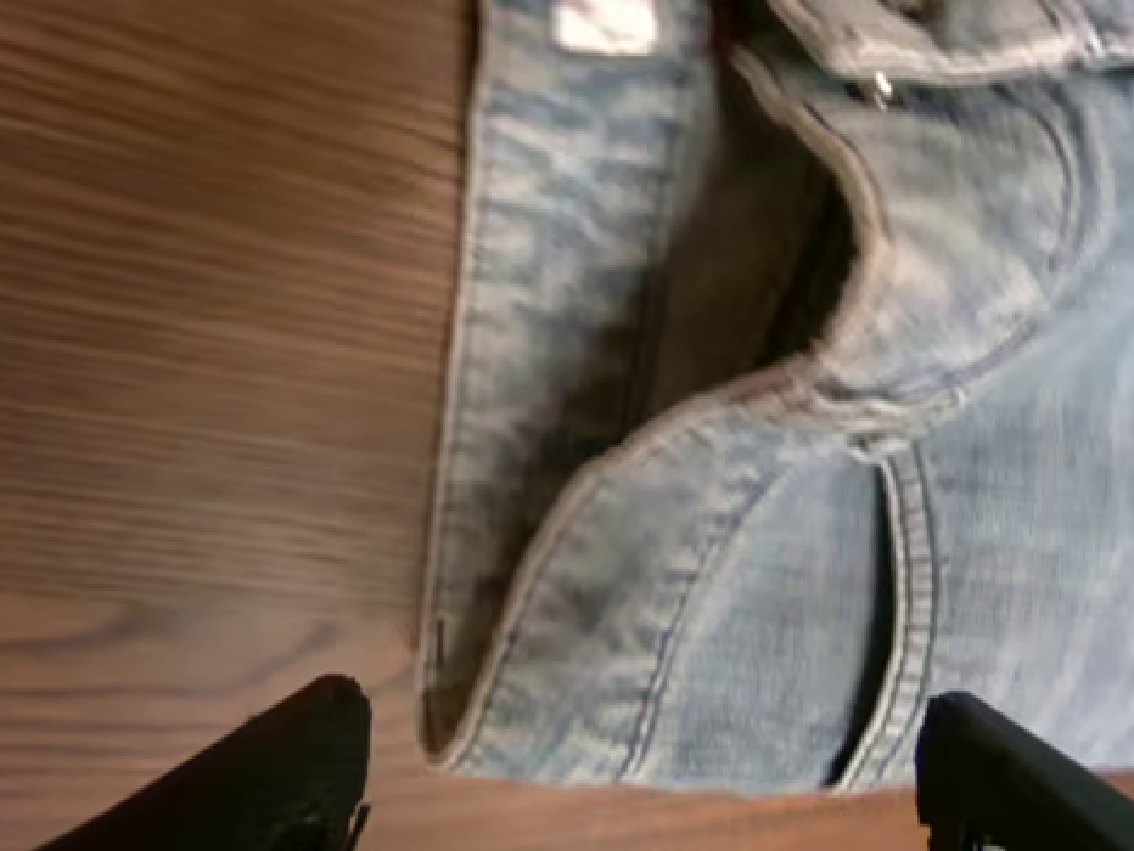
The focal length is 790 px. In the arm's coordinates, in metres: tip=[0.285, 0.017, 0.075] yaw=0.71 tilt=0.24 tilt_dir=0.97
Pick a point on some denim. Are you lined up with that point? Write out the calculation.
Denim: pixel (823, 251)
Spot straight below the gripper: (554, 445)
Gap right in the image ~ 0.058 m
Gap up in the image ~ 0.041 m
Image right, in the arm's axes = (cos(yaw), sin(yaw)) = (cos(0.71), sin(0.71)) = (0.758, 0.652)
Image up, in the arm's axes = (-sin(yaw), cos(yaw)) = (-0.652, 0.758)
Move = gap right * image right + gap up * image up = 0.058 * (0.758, 0.652) + 0.041 * (-0.652, 0.758) = (0.017, 0.069) m
New position = tip + move = (0.285, 0.017) + (0.017, 0.069) = (0.302, 0.086) m
Distance to move = sqrt(0.017**2 + 0.069**2) = 0.071 m
Lined up (within 0.02 m)? 0.071 >= 0.02, so no
